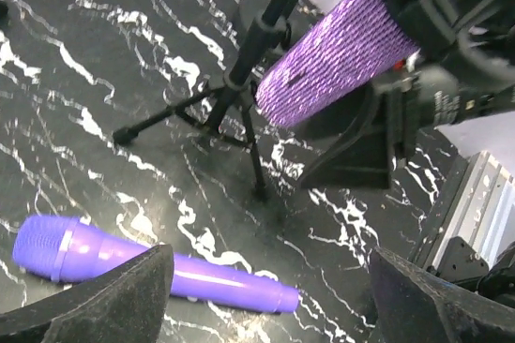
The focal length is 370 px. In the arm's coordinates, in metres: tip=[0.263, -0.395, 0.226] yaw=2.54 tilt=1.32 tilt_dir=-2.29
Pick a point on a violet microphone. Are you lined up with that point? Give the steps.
Violet microphone: at (355, 42)
Going straight down, the gripper lands at: (171, 317)
Error right in the image ≈ 0.028 m
Error up in the image ≈ 0.099 m
Image right, in the arm's axes = (cos(yaw), sin(yaw)) = (cos(2.54), sin(2.54)) = (-0.824, 0.566)
Image up, in the arm's axes = (-sin(yaw), cos(yaw)) = (-0.566, -0.824)
Move = error right × image right + error up × image up = 0.028 × (-0.824, 0.566) + 0.099 × (-0.566, -0.824) = (-0.079, -0.066) m
Goal = tip + move = (0.263, -0.395) + (-0.079, -0.066) = (0.184, -0.461) m
Distance to move = √((-0.079)² + (-0.066)²) = 0.103 m
Lined up (within 0.02 m)? 0.103 ≥ 0.02, so no
